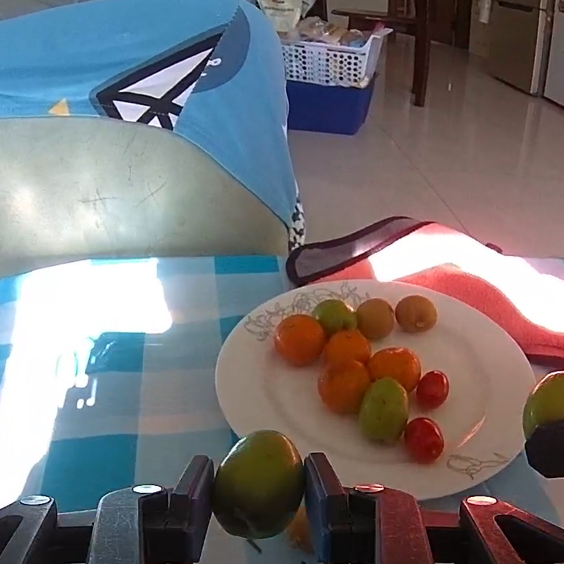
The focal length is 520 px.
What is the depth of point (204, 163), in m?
0.408
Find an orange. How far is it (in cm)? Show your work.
Position in the image: (298, 337)
Endpoints: (282, 357), (317, 321)
Apparent span = √((317 - 282)² + (357 - 321)²) = 50 px
Physical span ≈ 3.2 cm
Distance from the camera = focal length × physical span / apparent span = 520 × 3.2 / 50 = 33.3 cm
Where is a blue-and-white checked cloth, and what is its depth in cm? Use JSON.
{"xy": [72, 384], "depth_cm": 33.6}
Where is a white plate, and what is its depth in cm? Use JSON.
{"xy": [263, 394], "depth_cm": 31.2}
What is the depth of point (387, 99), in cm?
218.6
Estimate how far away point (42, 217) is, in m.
0.422
